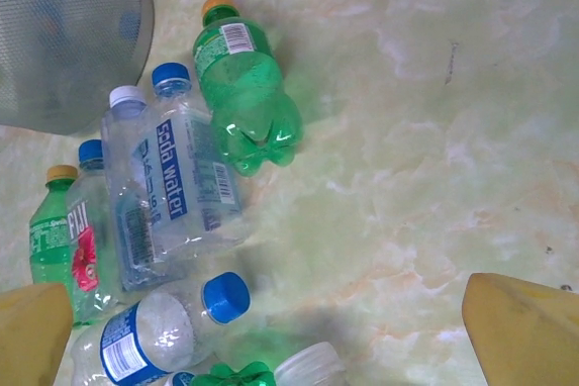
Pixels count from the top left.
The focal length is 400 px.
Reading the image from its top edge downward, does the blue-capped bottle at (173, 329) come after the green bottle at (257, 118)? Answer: yes
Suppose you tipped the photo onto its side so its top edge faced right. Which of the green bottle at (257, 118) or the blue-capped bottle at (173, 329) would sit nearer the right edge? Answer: the green bottle
